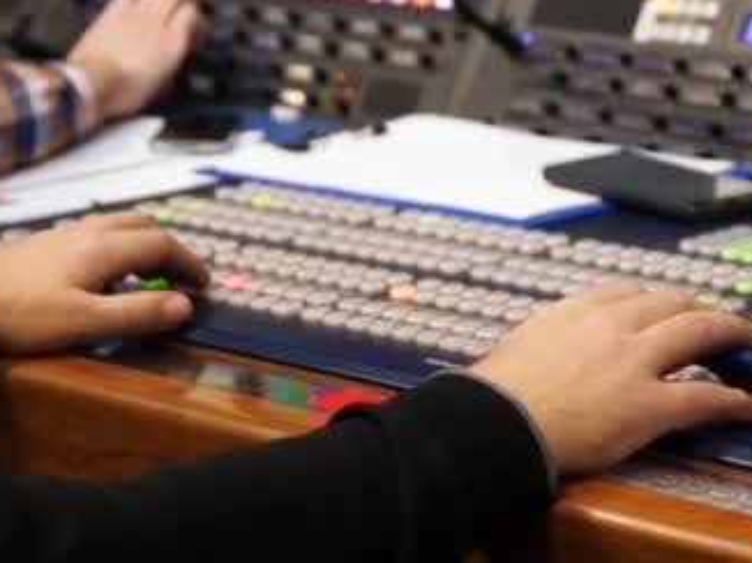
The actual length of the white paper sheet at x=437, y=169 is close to 0.3 m.
